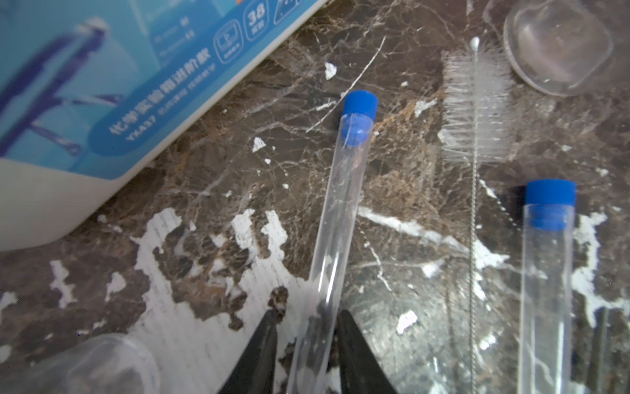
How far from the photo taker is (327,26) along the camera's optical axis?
119mm

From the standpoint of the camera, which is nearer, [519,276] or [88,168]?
[88,168]

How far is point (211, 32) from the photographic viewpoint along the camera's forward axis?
71mm

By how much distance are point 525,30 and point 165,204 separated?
18.9 cm

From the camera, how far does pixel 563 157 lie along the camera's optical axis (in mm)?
113

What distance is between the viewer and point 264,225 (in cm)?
10.4

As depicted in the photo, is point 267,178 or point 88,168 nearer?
point 88,168

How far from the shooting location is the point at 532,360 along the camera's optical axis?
0.324 feet

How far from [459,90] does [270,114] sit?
3.90 inches

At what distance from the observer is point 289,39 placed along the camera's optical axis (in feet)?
0.38

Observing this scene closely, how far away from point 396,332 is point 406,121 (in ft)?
0.31

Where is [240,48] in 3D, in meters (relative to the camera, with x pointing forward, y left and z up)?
(0.086, 0.026, 0.054)

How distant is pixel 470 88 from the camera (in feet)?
0.38

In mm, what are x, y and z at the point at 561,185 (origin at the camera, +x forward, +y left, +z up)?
(95, -111, 4)

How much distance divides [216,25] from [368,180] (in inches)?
3.26

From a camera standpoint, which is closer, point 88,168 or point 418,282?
point 88,168

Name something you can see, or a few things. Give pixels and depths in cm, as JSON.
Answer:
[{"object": "blue-capped test tube", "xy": [340, 204], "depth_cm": 10.4}]

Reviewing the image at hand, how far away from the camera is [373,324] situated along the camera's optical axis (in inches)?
3.93
